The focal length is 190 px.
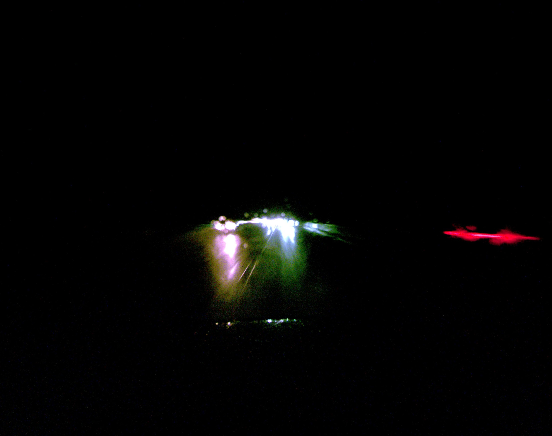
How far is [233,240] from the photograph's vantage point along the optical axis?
15.0 metres

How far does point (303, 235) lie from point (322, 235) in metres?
1.63

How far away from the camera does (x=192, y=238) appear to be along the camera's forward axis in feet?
60.6

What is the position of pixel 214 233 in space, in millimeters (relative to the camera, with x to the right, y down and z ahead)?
(-7579, 1640, 23384)

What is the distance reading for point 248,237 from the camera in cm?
1779

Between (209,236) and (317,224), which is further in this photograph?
(317,224)

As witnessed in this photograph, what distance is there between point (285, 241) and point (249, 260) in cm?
575

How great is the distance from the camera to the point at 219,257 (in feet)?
28.4

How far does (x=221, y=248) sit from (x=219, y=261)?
3.72 metres

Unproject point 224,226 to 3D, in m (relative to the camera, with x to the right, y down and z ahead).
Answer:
(-6.38, 0.77, 23.64)

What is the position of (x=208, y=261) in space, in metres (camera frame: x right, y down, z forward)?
(-2.81, 1.68, 7.93)

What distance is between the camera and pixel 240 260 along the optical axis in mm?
7867

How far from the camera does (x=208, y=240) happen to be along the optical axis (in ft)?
53.7

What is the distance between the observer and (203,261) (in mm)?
7981

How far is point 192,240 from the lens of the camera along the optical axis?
52.2ft

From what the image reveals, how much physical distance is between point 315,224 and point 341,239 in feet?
34.7

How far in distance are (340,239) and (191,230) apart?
20.5 m

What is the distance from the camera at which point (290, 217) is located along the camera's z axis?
3.75 meters

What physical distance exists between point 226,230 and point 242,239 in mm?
8191
